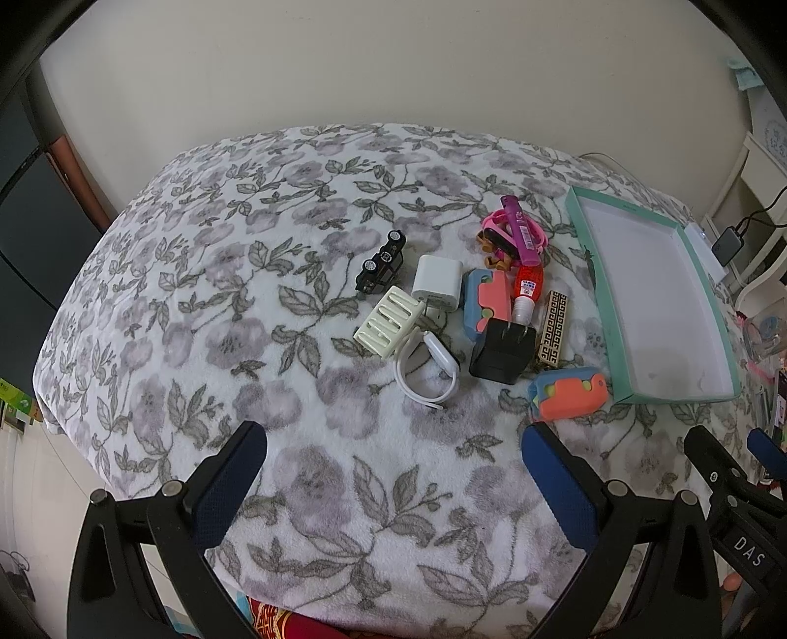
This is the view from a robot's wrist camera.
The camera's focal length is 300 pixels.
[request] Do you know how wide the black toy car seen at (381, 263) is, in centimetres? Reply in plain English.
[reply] Edge to edge, the black toy car seen at (381, 263) spans 2.8 cm.
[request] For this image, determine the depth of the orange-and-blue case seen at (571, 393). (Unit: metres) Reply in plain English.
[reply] The orange-and-blue case seen at (571, 393) is at a depth of 0.211 m.
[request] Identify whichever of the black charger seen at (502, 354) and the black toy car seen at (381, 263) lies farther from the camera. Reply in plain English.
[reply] In this photo, of the black charger seen at (502, 354) and the black toy car seen at (381, 263), the more distant one is the black toy car.
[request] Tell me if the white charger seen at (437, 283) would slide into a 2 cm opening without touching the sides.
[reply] no
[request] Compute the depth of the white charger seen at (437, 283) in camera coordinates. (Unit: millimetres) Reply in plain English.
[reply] The white charger seen at (437, 283) has a depth from the camera of 258 mm.
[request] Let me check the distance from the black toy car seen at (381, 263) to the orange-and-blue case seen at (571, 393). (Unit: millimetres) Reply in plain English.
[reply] The segment joining the black toy car seen at (381, 263) and the orange-and-blue case seen at (571, 393) has a length of 199 mm.
